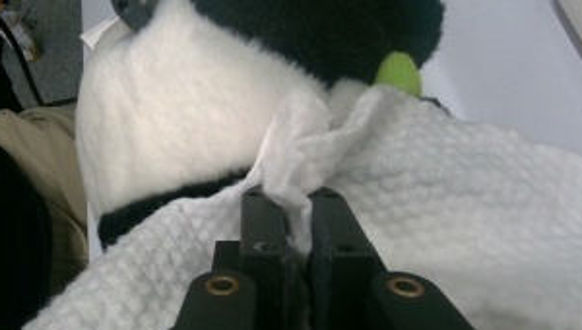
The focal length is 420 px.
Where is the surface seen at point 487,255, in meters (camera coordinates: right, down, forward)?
(0.047, 0.022, 0.106)

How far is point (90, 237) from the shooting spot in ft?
0.785

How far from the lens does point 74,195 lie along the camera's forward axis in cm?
37.0

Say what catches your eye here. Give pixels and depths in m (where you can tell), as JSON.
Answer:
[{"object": "panda", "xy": [175, 98]}, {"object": "white textured wipe", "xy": [495, 235], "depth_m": 0.109}]

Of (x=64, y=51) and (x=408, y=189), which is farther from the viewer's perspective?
(x=64, y=51)

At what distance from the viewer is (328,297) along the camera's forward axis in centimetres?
7.5

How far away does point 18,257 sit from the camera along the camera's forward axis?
0.999 ft

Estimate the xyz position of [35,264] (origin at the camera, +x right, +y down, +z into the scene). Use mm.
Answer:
(-207, 81, 317)

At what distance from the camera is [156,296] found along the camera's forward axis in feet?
0.289

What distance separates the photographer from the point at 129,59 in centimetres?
14.0

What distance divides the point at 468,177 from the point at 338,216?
0.139 ft

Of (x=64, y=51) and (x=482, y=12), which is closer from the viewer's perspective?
(x=482, y=12)

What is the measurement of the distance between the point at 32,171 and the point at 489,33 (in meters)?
0.387

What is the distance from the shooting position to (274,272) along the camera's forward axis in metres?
0.075

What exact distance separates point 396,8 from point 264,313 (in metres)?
0.095

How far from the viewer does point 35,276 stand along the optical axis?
314 millimetres

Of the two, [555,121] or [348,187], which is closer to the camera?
[348,187]
